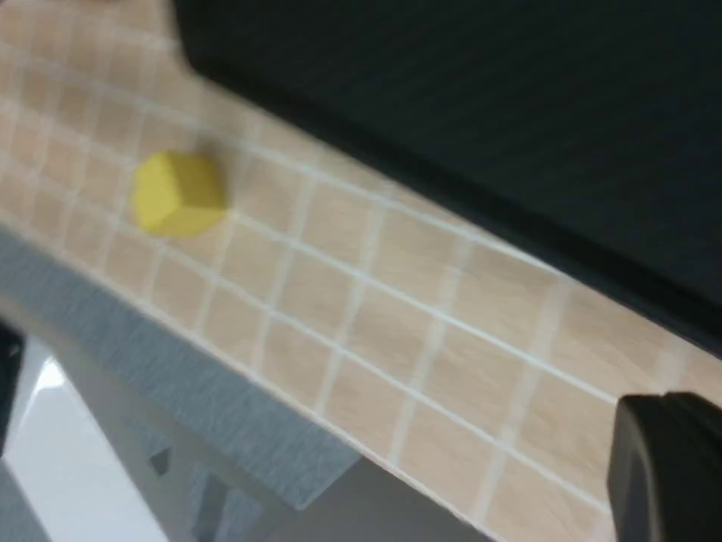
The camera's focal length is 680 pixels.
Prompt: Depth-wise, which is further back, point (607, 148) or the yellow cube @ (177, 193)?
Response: The yellow cube @ (177, 193)

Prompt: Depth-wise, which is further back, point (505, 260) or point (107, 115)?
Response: Point (107, 115)

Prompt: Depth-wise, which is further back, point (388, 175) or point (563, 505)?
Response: Point (388, 175)

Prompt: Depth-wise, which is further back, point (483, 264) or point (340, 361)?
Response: Point (340, 361)

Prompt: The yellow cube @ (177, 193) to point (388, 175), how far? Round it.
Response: 12 cm

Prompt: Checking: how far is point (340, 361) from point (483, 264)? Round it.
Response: 9 cm

